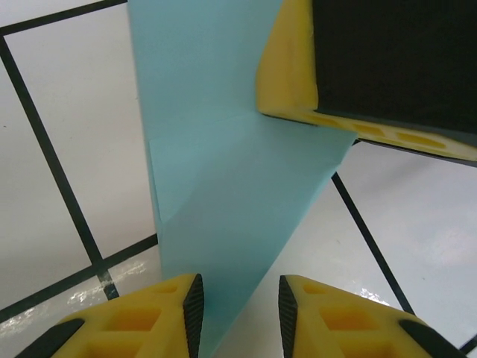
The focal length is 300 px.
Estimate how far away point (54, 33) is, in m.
0.119
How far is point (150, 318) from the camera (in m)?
0.073
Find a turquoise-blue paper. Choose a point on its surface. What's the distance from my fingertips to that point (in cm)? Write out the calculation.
Where the fingertips would meet: pixel (241, 288), depth ≈ 9.4 cm
Turquoise-blue paper: pixel (239, 174), depth ≈ 11.9 cm
Forward = object depth - fingertip depth = 11.9 - 9.4 = 2.5 cm
Right of the fingertips ≈ 0.0 cm
Down from the fingertips ≈ -3.7 cm
Straight-line distance = √(forward² + right² + down²) = √(2.5² + 0.0² + (-3.7)²) = 4.5 cm
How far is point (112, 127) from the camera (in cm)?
11.6
